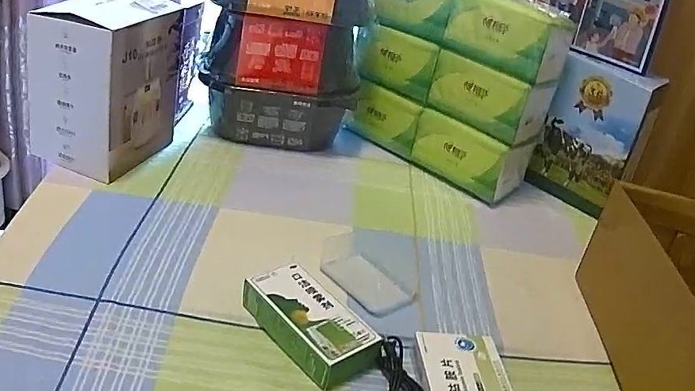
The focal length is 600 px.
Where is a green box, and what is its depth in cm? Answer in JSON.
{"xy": [507, 109], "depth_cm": 66.6}
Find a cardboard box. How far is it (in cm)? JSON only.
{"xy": [674, 302], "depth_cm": 43.4}
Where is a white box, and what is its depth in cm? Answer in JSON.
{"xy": [101, 51], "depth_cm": 52.5}
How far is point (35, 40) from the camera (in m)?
0.54
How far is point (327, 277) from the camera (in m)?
0.56
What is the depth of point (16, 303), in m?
0.45
